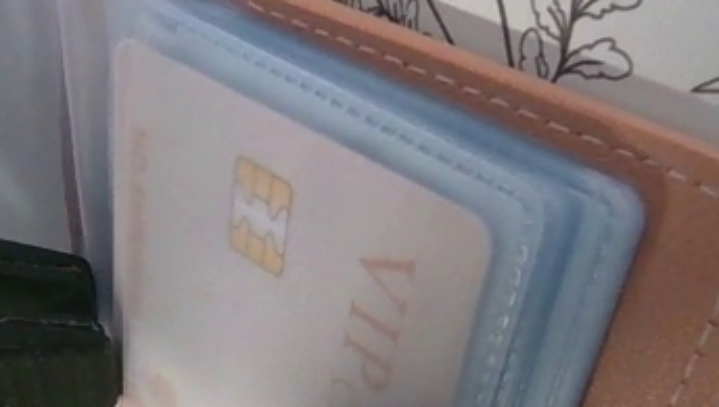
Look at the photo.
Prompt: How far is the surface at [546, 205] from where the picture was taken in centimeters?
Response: Roughly 7.4 cm.

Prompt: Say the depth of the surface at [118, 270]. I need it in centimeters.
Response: I'd estimate 11.7 cm.

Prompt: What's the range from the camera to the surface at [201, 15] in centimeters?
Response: Depth: 9.8 cm.

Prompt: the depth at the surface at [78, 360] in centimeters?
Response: It's roughly 11.6 cm from the lens.

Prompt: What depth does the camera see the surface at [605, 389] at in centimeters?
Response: It's about 7.8 cm away.

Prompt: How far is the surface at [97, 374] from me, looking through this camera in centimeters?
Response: Estimated at 11.9 cm.

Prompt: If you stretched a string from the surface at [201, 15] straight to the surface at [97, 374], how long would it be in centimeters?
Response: It comes to 5.2 cm.

